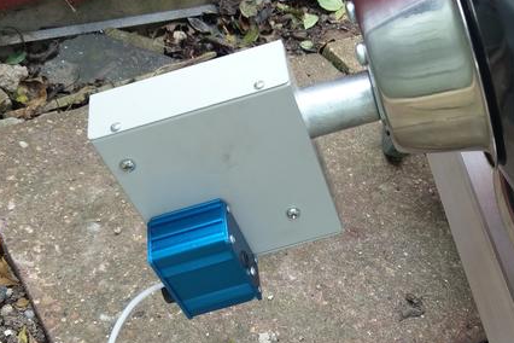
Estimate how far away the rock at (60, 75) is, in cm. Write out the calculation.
Edge pixels: (41, 73), (78, 73)
Actual size ≈ 4.2 cm
Apparent size = 78 − 41 = 37 px
Focal length ≈ 820 px
Depth = focal length × actual size / apparent size = 820 × 4.2 / 37 = 93.1 cm
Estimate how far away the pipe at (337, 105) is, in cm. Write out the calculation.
Edge pixels: (301, 115), (374, 95)
Actual size ≈ 3.7 cm
Apparent size = √((374 − 301)² + (115 − 95)²) = 76 px
Depth = focal length × actual size / apparent size = 820 × 3.7 / 76 = 39.9 cm
